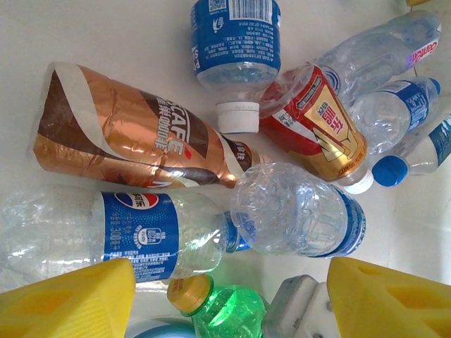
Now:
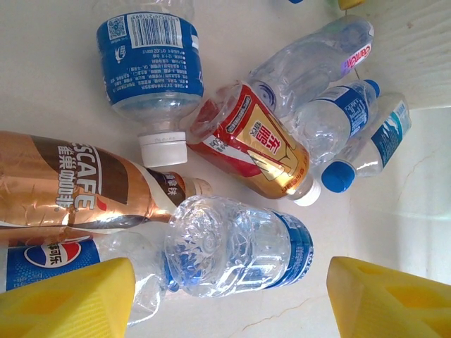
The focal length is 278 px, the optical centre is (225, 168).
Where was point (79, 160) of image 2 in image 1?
[173, 111]
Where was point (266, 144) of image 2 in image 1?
[331, 124]
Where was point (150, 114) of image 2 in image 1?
[232, 82]
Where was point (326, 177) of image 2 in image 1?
[378, 169]
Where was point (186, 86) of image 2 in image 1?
[271, 60]
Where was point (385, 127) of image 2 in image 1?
[444, 125]
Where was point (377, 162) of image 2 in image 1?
[432, 160]
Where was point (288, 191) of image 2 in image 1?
[344, 174]
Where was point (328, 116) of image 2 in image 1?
[389, 107]
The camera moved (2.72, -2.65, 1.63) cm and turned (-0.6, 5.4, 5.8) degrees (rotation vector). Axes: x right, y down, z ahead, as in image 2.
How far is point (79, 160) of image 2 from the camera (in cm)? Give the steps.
Match in image 1: (173, 111)
Lens distortion: small
With the camera's turn undone = (173, 111) rotated by (0.6, -5.4, -5.8) degrees = (139, 114)
Disparity in x = 139 − 79 = 60 px
Pixels from centre = 139 − 225 = -86 px
Depth = (focal length × move right − pixels from centre × move ahead) ÷ disparity = (278 × 2.72 − (-86) × 1.63) ÷ 60 = (756.16 − (-140.18)) ÷ 60 = 896.34 ÷ 60 = 14.9 cm
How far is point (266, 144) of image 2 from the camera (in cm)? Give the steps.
Match in image 1: (331, 124)
Lens distortion: small
With the camera's turn undone = (331, 124) rotated by (0.6, -5.4, -5.8) degrees = (297, 113)
Disparity in x = 297 − 266 = 31 px
Pixels from centre = 297 − 225 = 72 px
Depth = (focal length × move right − pixels from centre × move ahead) ÷ disparity = (278 × 2.72 − 72 × 1.63) ÷ 31 = (756.16 − 117.36) ÷ 31 = 638.8 ÷ 31 = 20.6 cm
